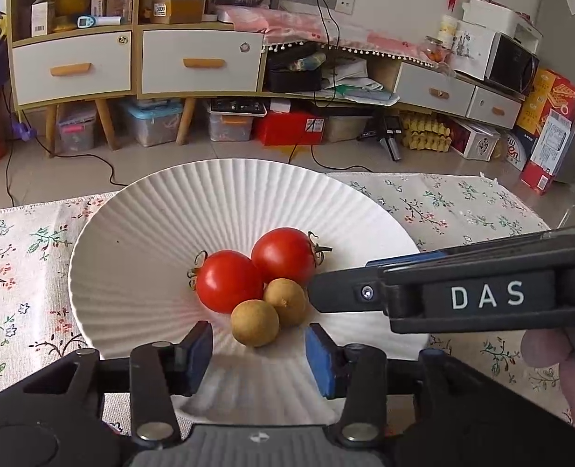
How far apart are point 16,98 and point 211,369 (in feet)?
3.366

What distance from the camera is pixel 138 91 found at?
874 millimetres

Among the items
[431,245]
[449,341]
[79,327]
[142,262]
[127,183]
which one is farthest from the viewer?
[127,183]

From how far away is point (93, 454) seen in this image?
4.2 centimetres

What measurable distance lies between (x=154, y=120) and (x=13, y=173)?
0.482 meters

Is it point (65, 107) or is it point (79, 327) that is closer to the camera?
point (79, 327)

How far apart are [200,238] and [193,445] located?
18.6cm

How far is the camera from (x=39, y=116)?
0.830 metres

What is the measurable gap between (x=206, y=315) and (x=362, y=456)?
0.152 m

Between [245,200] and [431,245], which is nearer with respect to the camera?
[245,200]

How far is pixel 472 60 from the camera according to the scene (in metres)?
1.286

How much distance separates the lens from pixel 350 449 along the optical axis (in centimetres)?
5.2

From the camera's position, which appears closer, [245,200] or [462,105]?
[245,200]

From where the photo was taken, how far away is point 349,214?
0.811ft

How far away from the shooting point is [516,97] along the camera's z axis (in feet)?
4.743

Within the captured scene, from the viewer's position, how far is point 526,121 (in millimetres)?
1555

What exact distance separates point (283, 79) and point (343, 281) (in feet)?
3.383

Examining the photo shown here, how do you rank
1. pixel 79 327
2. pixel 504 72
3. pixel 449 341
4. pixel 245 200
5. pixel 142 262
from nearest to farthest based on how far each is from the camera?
1. pixel 79 327
2. pixel 142 262
3. pixel 449 341
4. pixel 245 200
5. pixel 504 72

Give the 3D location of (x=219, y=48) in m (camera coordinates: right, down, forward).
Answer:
(-0.185, -0.536, 0.888)

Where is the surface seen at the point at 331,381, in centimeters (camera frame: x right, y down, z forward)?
(1.4, 4.6, 10.1)

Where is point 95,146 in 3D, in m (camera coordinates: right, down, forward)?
(-0.609, -0.290, 0.972)

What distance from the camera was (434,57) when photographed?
50.72 inches

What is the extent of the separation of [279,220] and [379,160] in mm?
1085
